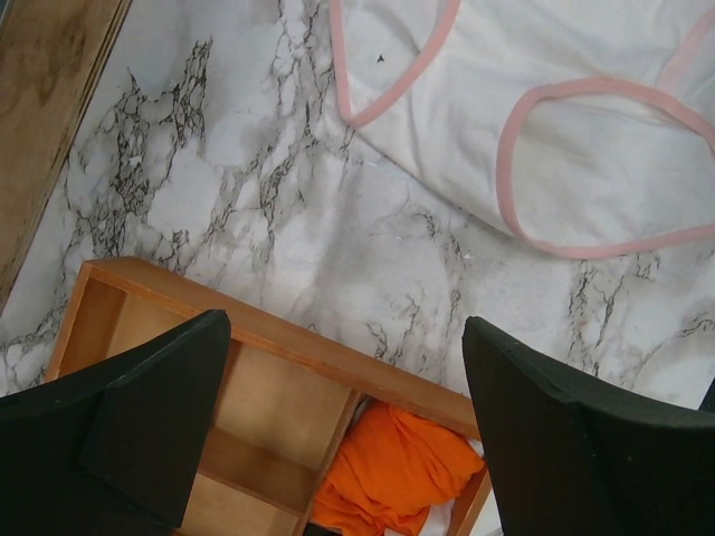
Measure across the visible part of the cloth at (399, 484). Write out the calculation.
True size ≈ 6.6 cm
Edge pixels: (338, 453), (438, 504)
Size in pixels = √((438 - 338)² + (504 - 453)²) = 112 px
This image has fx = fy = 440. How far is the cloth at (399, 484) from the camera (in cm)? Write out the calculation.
Distance from the camera = focal length · true size / size in pixels = 440 · 6.6 / 112 = 25.9 cm
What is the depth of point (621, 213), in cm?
26.8
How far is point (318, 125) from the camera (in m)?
0.275
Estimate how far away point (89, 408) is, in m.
0.075
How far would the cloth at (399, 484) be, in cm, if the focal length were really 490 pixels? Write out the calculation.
Distance from the camera = focal length · true size / size in pixels = 490 · 6.6 / 112 = 28.9 cm
